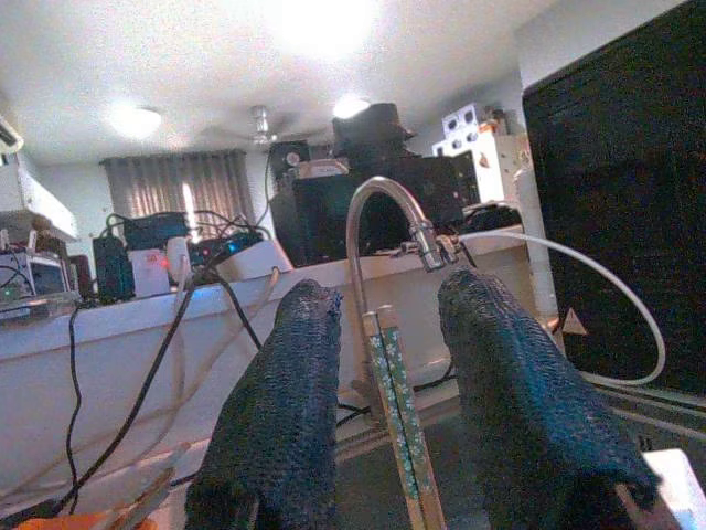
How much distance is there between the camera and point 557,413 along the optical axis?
0.197 feet

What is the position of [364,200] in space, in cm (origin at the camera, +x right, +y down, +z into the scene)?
(0.7, -8.0, 53.0)

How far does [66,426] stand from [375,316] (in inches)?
19.90

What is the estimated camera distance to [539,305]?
0.70 meters

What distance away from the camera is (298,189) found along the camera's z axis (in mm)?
724

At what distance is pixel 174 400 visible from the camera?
0.53 m

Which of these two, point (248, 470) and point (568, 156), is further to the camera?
point (568, 156)

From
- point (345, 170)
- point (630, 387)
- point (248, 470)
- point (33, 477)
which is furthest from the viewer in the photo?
point (345, 170)

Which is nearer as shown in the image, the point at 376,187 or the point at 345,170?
the point at 376,187

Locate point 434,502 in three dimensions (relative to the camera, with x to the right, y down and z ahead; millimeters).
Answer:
(21, 66, 123)

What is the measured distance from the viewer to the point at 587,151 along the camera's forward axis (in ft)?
1.90

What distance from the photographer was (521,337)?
0.237 ft

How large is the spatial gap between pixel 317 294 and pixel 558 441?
0.171 ft

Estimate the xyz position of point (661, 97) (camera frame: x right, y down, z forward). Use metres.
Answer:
(0.338, -0.191, 0.489)

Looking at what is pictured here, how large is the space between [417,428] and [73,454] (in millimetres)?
512

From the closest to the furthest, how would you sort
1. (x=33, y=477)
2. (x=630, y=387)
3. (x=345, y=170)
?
(x=33, y=477) → (x=630, y=387) → (x=345, y=170)

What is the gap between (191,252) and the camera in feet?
1.88

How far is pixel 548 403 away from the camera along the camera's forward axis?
6.1 centimetres

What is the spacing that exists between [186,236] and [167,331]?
5.07 inches

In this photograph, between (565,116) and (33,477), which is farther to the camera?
(565,116)

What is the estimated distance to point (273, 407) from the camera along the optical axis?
0.207 feet

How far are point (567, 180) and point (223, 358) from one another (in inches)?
20.61

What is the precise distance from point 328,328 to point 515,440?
0.04 meters
